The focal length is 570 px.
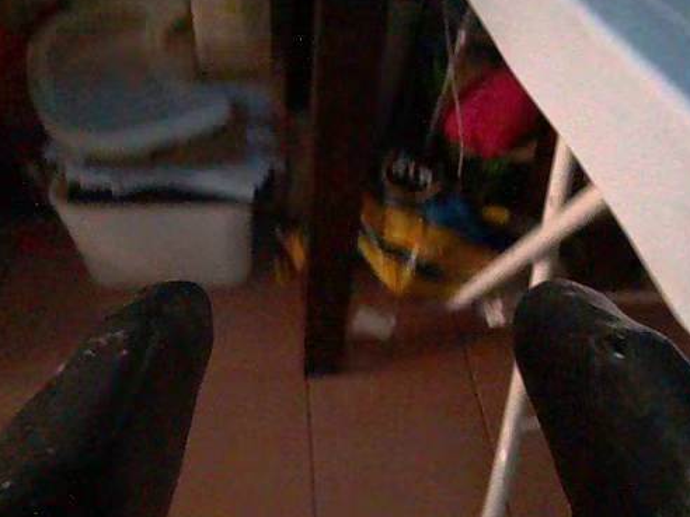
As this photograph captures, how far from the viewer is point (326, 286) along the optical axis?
755 mm

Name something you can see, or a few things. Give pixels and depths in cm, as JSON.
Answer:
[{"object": "white lidded bin", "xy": [164, 238], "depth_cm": 90.4}, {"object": "white table leg", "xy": [502, 465], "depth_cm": 69.3}]

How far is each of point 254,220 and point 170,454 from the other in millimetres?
939

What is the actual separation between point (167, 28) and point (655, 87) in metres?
1.021

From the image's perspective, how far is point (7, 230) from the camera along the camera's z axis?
959 mm

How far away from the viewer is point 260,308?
942 millimetres

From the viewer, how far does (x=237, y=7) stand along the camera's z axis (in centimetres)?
90.9

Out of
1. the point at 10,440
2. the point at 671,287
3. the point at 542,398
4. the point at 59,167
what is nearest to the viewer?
the point at 10,440

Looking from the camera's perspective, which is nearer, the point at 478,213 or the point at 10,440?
the point at 10,440

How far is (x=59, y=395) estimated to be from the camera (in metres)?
0.063

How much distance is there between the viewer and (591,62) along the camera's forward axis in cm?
19.6

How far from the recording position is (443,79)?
0.942 m

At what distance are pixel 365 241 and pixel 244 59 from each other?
372 millimetres

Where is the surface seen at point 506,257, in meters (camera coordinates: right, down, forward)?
(0.192, -0.001, 0.686)

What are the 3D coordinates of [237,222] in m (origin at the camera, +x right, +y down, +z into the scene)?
(-0.167, -0.056, 0.888)

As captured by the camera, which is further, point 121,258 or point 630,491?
point 121,258

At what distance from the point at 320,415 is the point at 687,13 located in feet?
2.385

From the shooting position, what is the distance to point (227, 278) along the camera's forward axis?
971 mm
